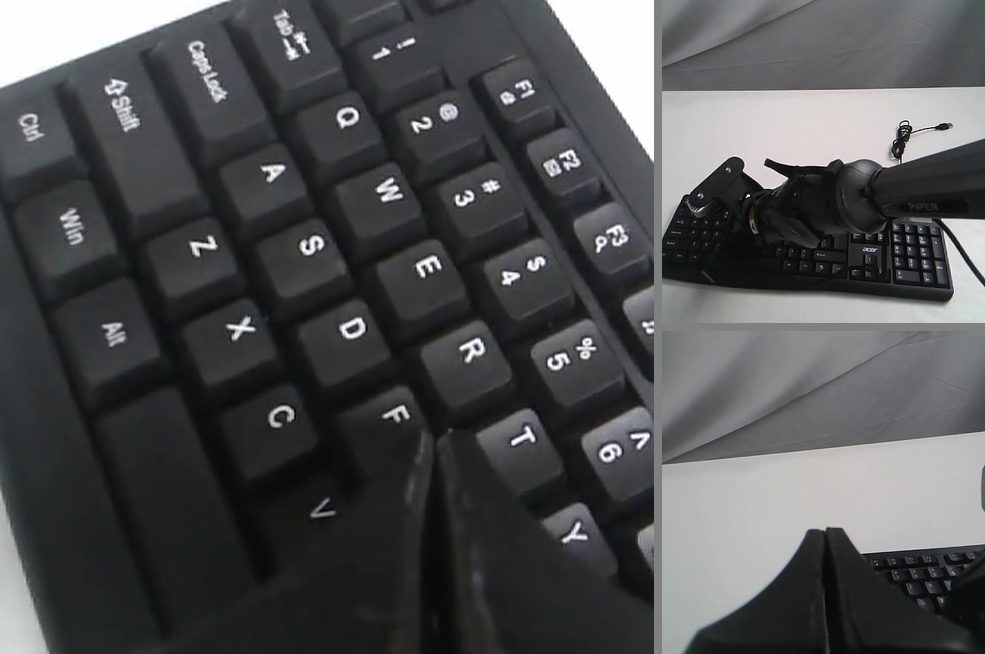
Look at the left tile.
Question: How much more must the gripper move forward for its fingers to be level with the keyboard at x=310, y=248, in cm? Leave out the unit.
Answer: 3.6

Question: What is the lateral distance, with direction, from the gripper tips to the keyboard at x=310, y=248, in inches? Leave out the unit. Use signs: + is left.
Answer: 0.9

